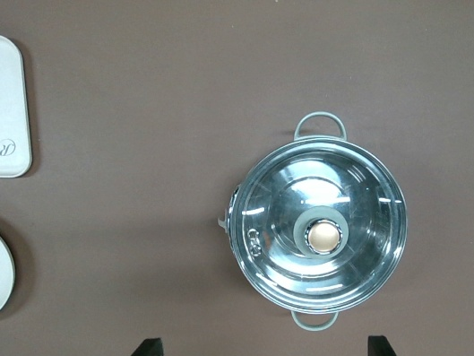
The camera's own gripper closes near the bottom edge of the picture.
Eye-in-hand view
### How far is the pot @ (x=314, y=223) from the end effector fingertips?
A: 0.14 metres
B: 0.27 metres
B: 0.27 metres

